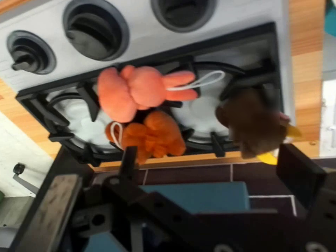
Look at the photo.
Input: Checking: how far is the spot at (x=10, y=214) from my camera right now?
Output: 2.005 m
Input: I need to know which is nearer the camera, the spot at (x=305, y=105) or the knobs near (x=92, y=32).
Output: the knobs near (x=92, y=32)
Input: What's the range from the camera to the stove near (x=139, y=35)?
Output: 0.215 m
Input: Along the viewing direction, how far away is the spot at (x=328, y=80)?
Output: 0.233 m
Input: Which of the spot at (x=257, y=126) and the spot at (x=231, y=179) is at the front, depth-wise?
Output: the spot at (x=257, y=126)
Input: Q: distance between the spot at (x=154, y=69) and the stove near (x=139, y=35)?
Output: 0.033 m
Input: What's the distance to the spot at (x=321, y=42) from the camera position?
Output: 0.208 m
